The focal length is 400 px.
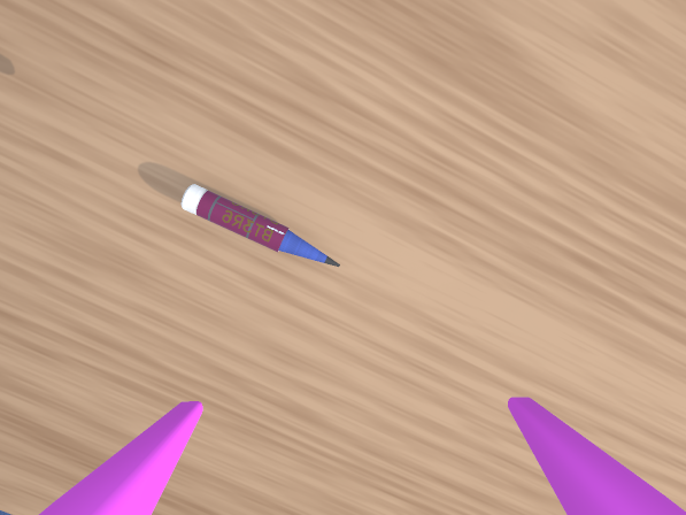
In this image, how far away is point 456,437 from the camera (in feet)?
0.793

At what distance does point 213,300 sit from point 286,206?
67mm

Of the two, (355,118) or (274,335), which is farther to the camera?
(274,335)

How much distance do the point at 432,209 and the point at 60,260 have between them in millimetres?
202

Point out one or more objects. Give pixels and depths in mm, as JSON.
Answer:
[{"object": "marker", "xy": [248, 224], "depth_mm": 201}]

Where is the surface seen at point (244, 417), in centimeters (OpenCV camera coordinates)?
(-5.8, 9.5, 23.9)

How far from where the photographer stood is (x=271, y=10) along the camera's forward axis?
0.637ft

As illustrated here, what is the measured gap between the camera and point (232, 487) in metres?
0.249

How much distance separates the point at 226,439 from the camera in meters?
0.242

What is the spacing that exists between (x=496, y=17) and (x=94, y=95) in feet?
0.661

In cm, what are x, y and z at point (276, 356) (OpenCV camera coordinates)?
(-3.8, 5.7, 23.1)

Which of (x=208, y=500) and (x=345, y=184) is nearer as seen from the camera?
(x=345, y=184)

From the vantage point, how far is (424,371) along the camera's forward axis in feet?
0.764

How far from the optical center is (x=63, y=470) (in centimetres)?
24.6

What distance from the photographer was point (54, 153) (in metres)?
0.208

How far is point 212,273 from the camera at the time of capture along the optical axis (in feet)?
0.724

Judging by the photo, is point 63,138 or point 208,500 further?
point 208,500

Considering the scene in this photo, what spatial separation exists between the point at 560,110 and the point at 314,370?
0.625 ft
